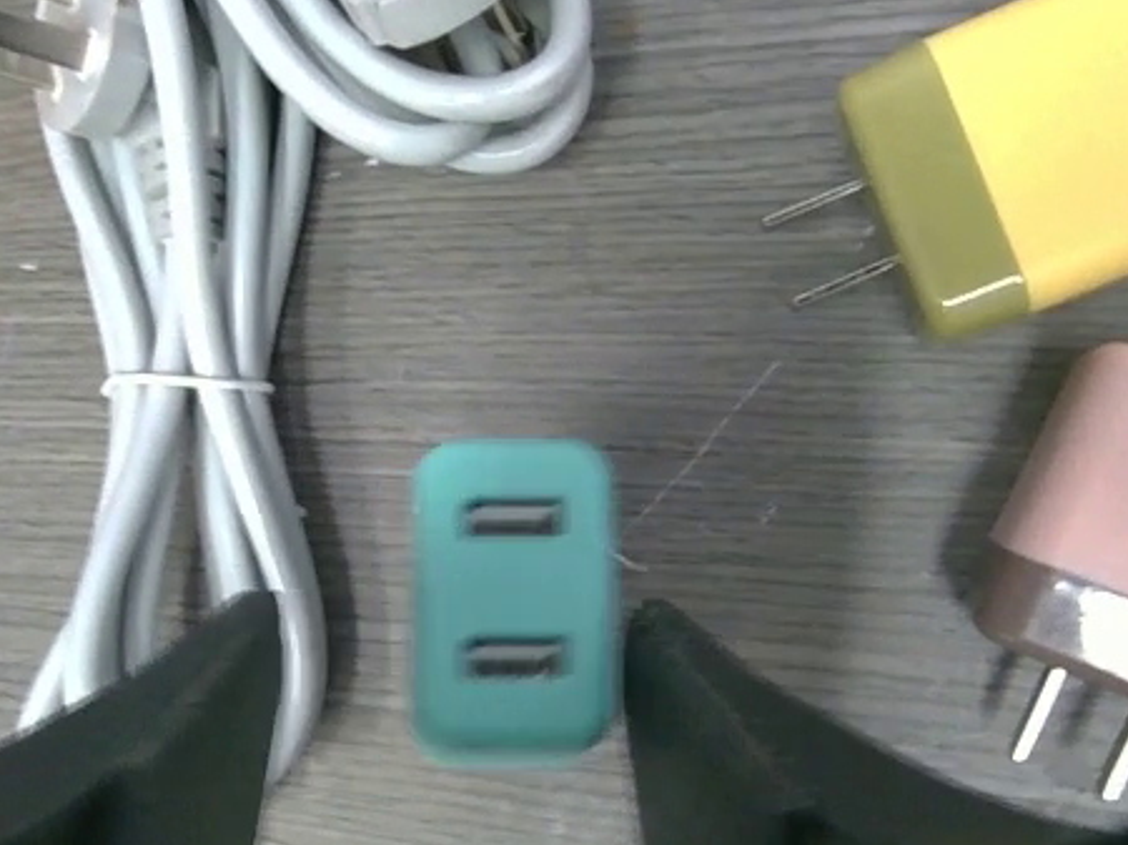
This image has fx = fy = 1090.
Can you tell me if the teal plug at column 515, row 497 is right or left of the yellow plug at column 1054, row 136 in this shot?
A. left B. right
A.
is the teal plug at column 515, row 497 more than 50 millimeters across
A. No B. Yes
A.
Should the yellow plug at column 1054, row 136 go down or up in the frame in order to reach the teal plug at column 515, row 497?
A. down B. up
A.
